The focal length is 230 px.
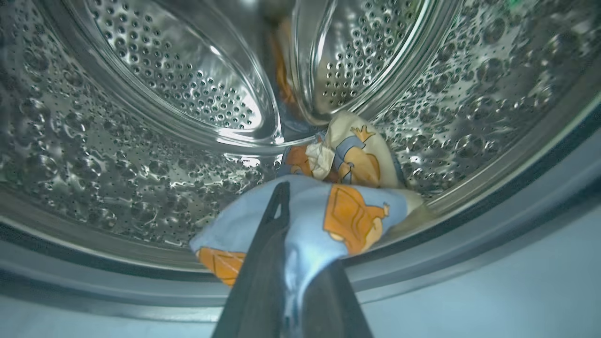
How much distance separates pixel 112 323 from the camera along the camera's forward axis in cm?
14.0

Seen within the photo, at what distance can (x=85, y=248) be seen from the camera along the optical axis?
0.153 meters

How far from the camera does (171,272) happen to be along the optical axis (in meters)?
0.170

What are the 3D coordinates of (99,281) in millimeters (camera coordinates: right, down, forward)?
(-130, 77, 144)

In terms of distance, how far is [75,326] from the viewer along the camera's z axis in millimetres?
130

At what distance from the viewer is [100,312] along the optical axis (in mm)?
139

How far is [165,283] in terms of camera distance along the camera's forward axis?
0.535 ft

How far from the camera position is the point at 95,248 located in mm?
157

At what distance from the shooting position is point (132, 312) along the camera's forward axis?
0.484 feet

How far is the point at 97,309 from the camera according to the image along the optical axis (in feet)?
0.456
